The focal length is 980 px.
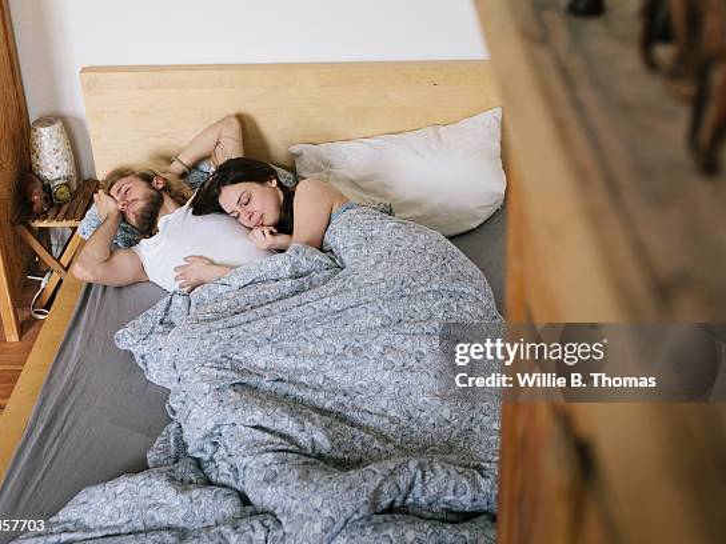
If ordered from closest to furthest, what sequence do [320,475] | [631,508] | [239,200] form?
[631,508] → [320,475] → [239,200]

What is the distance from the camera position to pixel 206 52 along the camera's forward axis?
9.23 feet

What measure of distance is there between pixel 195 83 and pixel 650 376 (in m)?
2.53

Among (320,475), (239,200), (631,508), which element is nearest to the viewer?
(631,508)

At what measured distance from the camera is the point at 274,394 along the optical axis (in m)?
1.94

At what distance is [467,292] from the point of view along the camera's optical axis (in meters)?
2.09

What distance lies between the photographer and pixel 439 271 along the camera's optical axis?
210 centimetres

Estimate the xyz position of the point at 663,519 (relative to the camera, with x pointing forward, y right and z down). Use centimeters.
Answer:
(33, 10, 8)

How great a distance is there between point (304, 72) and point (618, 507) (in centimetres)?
249

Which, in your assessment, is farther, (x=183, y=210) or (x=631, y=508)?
(x=183, y=210)

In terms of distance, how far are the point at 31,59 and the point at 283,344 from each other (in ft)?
4.56

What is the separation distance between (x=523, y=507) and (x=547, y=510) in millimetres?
114

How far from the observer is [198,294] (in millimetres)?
2243

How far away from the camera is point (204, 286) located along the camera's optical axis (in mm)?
2251

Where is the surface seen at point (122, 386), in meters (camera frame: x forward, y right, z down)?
(2.15, -0.53, 0.25)

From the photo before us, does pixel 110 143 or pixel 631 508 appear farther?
pixel 110 143

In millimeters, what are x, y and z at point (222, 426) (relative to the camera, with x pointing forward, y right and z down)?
(1842, -266, 291)

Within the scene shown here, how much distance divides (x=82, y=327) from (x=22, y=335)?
0.56 metres

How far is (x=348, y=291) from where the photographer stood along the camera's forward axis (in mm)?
2080

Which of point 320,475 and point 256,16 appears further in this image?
point 256,16

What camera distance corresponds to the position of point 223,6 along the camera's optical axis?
276 cm

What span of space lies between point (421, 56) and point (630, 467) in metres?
2.58

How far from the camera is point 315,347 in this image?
2.00 m
